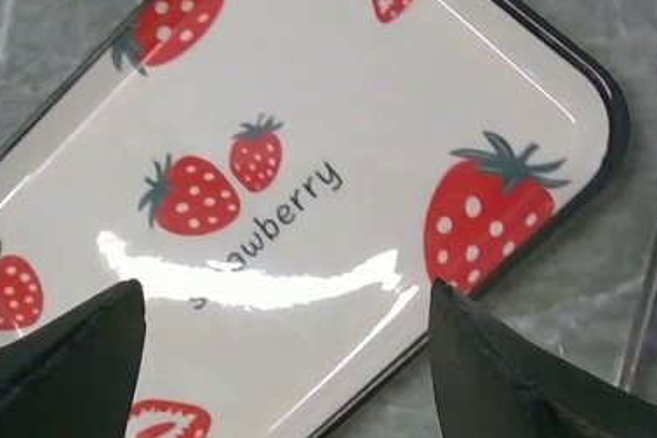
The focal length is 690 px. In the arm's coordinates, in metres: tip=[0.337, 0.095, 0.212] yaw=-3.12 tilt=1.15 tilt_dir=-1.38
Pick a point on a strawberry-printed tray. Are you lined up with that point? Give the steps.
Strawberry-printed tray: at (331, 122)
Going straight down, the gripper lands at: (444, 344)
Error right in the picture ~ -0.055 m
Error up in the picture ~ 0.119 m
Picture right, in the arm's axes = (cos(yaw), sin(yaw)) = (cos(-3.12), sin(-3.12)) = (-1.000, -0.022)
Picture up, in the arm's axes = (-sin(yaw), cos(yaw)) = (0.022, -1.000)
Move = error right * picture right + error up * picture up = -0.055 * (-1.000, -0.022) + 0.119 * (0.022, -1.000) = (0.058, -0.118) m
Goal = tip + move = (0.337, 0.095) + (0.058, -0.118) = (0.395, -0.023) m
Length of the move = sqrt(0.058**2 + (-0.118)**2) = 0.131 m
Lined up (within 0.02 m)? 0.131 >= 0.02, so no
